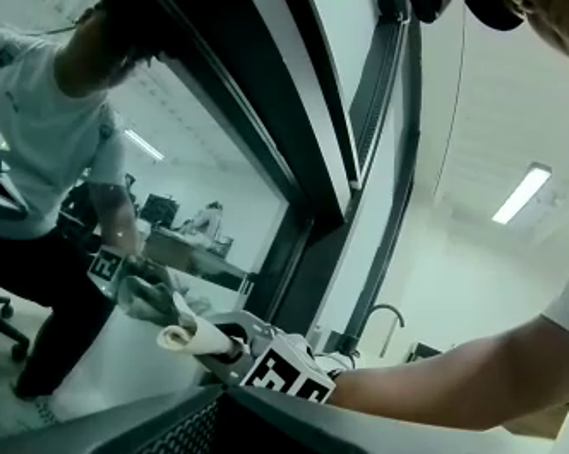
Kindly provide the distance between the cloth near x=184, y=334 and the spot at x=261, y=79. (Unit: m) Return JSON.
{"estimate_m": 0.334}

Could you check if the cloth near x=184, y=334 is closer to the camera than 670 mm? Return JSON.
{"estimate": true}

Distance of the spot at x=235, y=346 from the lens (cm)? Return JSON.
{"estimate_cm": 32.1}

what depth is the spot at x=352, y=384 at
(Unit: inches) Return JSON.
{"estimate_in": 11.5}

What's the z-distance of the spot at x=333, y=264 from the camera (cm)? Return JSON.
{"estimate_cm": 65.6}

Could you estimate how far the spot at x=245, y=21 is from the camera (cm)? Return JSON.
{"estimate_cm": 23.4}

